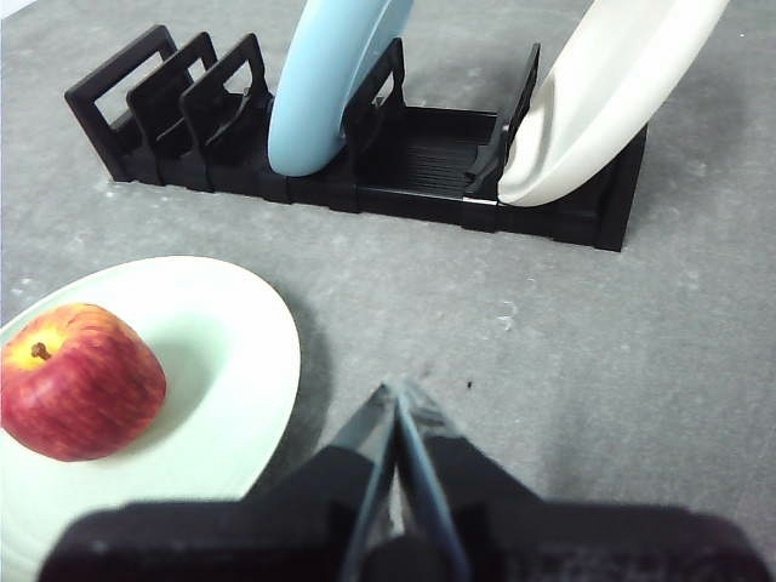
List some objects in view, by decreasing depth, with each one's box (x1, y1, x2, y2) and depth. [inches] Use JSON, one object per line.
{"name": "black dish rack", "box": [65, 25, 646, 251], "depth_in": 16.1}
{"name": "white plate", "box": [0, 257, 299, 582], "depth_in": 12.7}
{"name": "white plate", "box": [500, 0, 729, 206], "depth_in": 12.0}
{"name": "blue plate", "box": [268, 0, 412, 176], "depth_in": 11.0}
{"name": "red apple", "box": [0, 303, 166, 461], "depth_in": 9.5}

